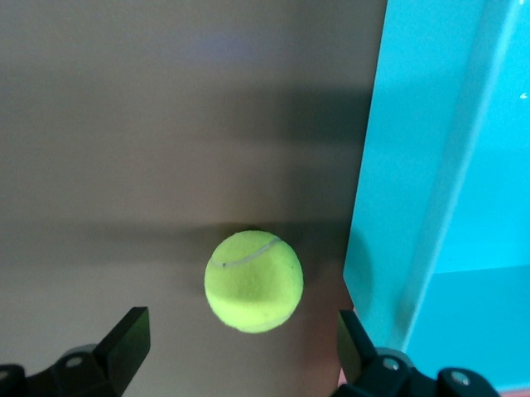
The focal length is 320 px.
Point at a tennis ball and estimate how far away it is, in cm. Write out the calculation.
Pixel: (252, 276)
Edge pixels: (253, 231), (253, 332)
Size in the image = 332 − 231 = 101 px
Physical size ≈ 6.6 cm
Distance = focal length × physical size ÷ size in the image = 320 × 6.6 ÷ 101 = 20.9 cm
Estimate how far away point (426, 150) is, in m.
0.146
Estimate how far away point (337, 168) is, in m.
0.233
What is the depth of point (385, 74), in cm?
18.9
